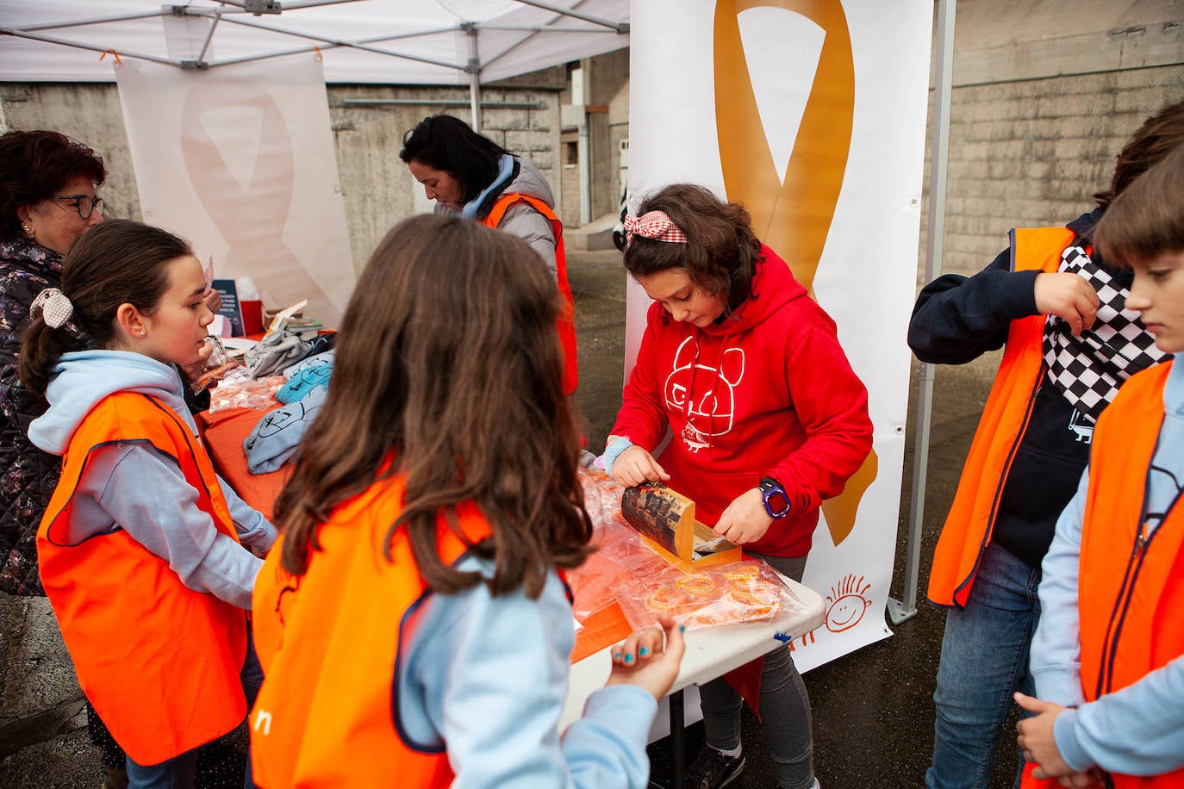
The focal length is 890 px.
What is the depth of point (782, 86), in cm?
167.1
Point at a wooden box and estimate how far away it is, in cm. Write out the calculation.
Position in the image: (674, 528)
Opposite edges: (624, 493), (725, 563)
Size in the image = sqrt((725 - 624)^2 + (563 - 493)^2) = 123 px
Physical size: about 17.6 cm
Depth = focal length * physical size / size in the image = 890 * 17.6 / 123 = 127.3 cm
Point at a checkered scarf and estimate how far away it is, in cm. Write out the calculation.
Position in the image: (1097, 343)
Opposite edges: (1085, 251), (1097, 418)
Size in the image = sqrt((1097 - 1085)^2 + (418 - 251)^2) = 167 px
Physical size: about 20.3 cm
Depth = focal length * physical size / size in the image = 890 * 20.3 / 167 = 108.2 cm
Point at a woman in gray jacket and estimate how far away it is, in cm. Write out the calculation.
Position in the image: (494, 200)
Opposite edges: (427, 117), (576, 377)
Size in the image = sqrt((576 - 427)^2 + (377 - 117)^2) = 300 px
Physical size: about 77.0 cm
Depth = focal length * physical size / size in the image = 890 * 77.0 / 300 = 228.4 cm
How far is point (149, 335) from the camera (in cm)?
128.9
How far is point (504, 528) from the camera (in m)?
0.716
